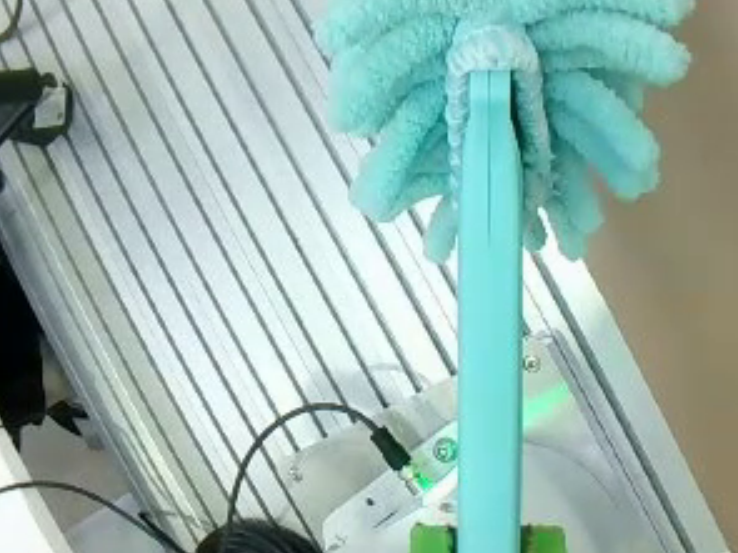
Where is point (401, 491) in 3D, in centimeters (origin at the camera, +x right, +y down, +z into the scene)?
(2.3, 15.4, 64.4)

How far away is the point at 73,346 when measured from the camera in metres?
0.834

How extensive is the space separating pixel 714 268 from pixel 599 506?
0.274m

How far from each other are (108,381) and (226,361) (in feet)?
0.539

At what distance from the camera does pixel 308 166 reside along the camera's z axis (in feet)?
2.131

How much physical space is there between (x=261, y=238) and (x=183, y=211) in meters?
0.079

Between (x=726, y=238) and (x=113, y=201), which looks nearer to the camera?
(x=726, y=238)

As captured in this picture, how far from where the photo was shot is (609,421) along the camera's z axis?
0.569m

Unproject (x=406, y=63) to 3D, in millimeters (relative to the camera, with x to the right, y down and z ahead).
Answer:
(6, -34, 141)

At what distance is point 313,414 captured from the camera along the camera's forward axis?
694 mm

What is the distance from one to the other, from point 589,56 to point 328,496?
60.9cm

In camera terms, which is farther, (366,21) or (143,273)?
(143,273)

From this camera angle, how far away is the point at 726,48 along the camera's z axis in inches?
13.36

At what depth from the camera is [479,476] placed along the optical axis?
0.127m

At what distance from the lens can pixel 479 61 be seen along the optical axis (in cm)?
13.1

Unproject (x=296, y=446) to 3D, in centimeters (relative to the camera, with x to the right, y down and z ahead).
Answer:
(-5.8, 13.4, 71.3)

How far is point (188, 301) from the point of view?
0.730 metres

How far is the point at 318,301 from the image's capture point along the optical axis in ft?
2.167

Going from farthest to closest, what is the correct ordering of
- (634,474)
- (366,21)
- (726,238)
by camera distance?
(634,474) → (726,238) → (366,21)

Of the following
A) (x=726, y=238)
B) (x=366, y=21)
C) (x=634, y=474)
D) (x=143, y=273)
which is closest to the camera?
(x=366, y=21)

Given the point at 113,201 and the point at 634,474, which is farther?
the point at 113,201

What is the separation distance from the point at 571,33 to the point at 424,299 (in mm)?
498

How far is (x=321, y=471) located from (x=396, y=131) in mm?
584
